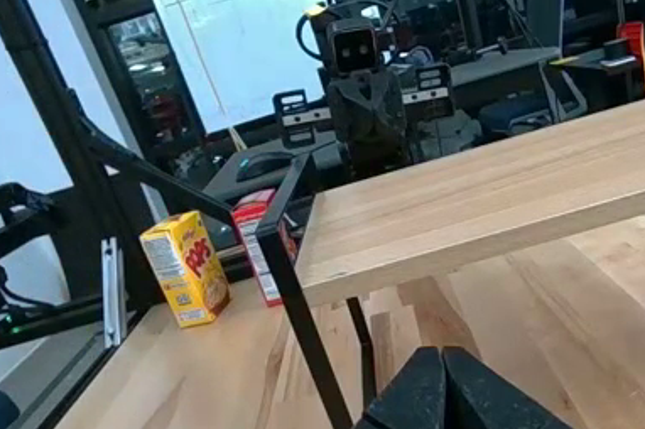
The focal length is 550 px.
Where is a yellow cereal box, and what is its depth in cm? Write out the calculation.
Location: (178, 247)
Edge pixels: (167, 220), (208, 322)
Size in the image = √((208 − 167)² + (322 − 220)²) = 110 px
Physical size ≈ 12.9 cm
Depth = focal length × physical size / size in the image = 550 × 12.9 / 110 = 64.5 cm
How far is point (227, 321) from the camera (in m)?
0.649
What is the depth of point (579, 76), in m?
2.822
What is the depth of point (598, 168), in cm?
30.4
